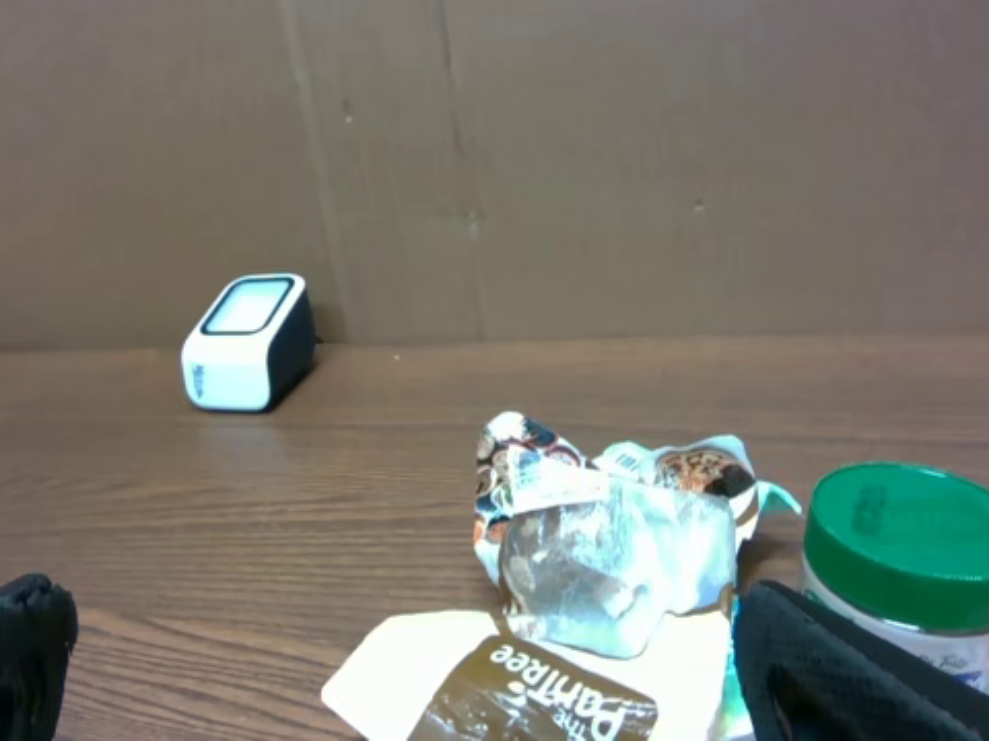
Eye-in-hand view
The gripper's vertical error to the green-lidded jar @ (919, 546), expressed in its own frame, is 3.1 inches down.
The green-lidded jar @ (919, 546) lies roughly 8.5 inches from the fingertips.
